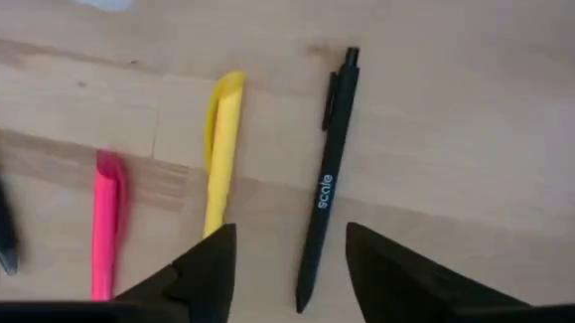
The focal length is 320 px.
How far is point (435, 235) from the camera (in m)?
0.174
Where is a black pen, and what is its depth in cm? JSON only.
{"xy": [323, 189], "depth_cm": 16.5}
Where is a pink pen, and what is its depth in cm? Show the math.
Position in the image: (107, 219)
Opposite edges: (93, 225), (125, 226)
Span in the image = √((125 − 93)² + (226 − 225)²) = 32 px
Physical span ≈ 1.6 cm
Depth = focal length × physical span / span in the image = 320 × 1.6 / 32 = 16.0 cm
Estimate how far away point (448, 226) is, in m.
0.174
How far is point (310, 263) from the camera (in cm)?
17.2
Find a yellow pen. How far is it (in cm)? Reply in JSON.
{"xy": [220, 149], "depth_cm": 16.0}
